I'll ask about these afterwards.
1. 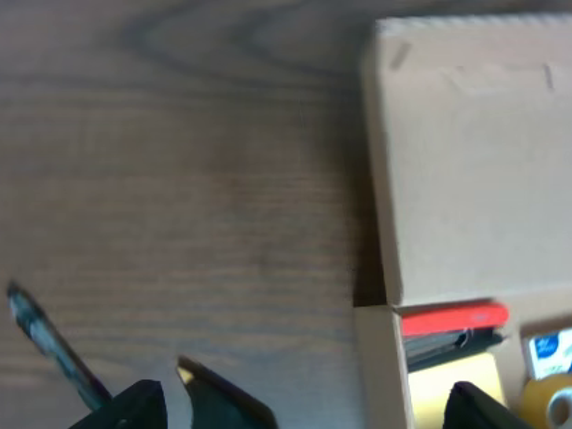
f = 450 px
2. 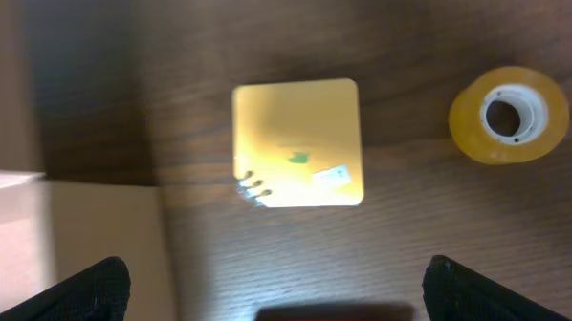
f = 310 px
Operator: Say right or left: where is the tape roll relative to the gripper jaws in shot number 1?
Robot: right
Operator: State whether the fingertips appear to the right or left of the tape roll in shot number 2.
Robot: left
